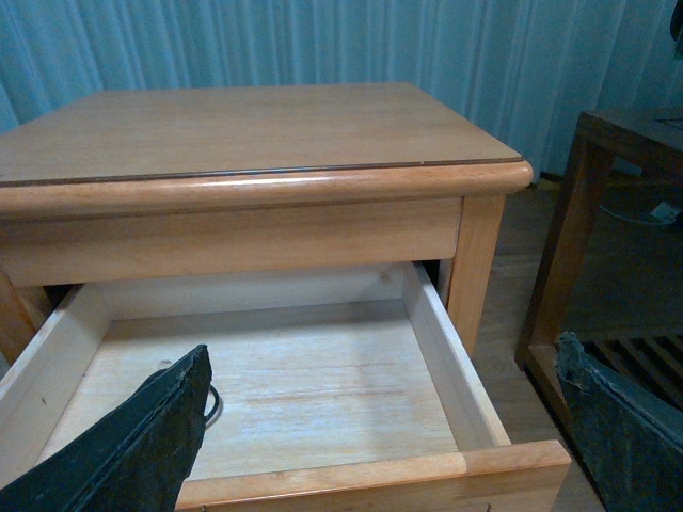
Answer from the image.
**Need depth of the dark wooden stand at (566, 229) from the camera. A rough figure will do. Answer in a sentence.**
The z-distance from the camera to the dark wooden stand at (566, 229) is 0.69 metres.

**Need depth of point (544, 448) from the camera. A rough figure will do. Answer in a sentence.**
The z-distance from the camera to point (544, 448) is 0.22 metres.

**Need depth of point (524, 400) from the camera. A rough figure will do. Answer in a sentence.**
The z-distance from the camera to point (524, 400) is 0.79 metres.

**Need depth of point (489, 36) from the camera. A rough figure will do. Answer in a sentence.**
The z-distance from the camera to point (489, 36) is 1.37 metres.

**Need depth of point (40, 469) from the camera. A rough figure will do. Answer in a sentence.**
The z-distance from the camera to point (40, 469) is 0.06 metres.

